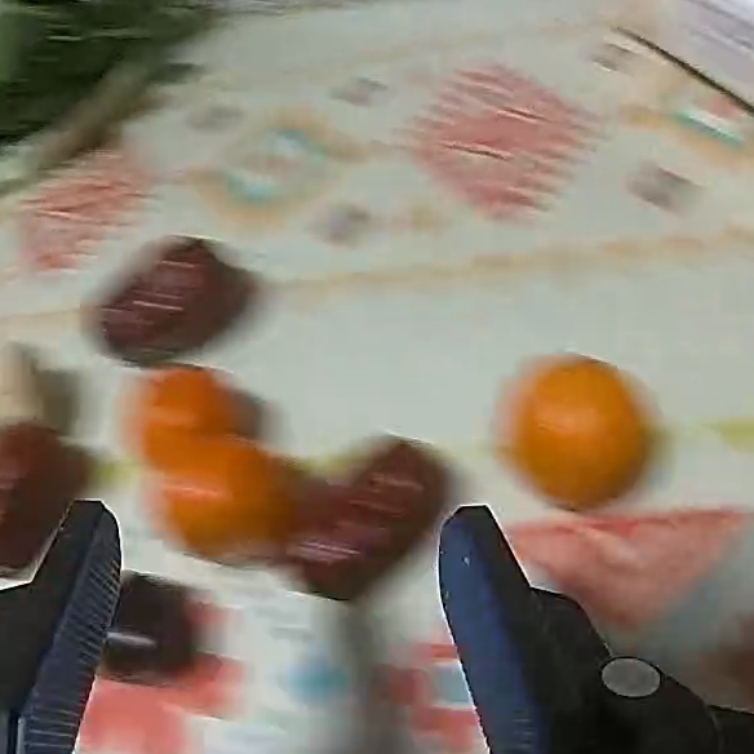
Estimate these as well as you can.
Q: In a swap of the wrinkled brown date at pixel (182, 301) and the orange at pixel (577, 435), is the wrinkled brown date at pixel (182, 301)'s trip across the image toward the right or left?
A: right
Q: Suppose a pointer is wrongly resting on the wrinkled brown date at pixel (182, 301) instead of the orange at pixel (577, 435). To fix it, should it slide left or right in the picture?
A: right
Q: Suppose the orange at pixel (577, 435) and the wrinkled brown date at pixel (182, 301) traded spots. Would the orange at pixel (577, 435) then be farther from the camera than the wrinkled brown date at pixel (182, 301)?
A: yes
